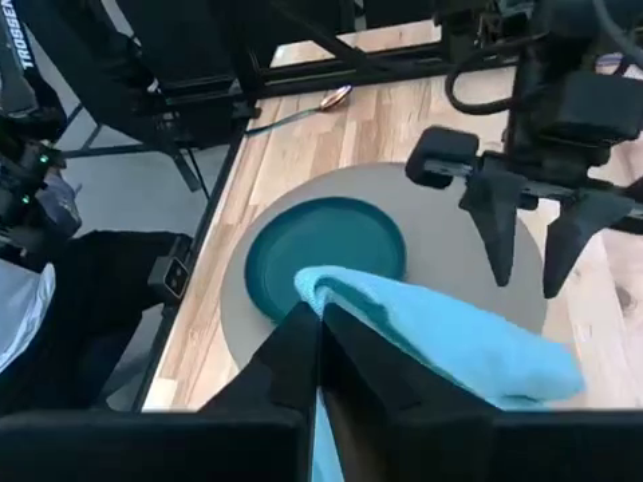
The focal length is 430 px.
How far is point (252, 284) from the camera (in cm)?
53.7
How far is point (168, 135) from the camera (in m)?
2.194
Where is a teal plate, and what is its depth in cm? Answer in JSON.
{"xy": [334, 232], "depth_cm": 56.0}
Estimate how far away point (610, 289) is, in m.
0.432
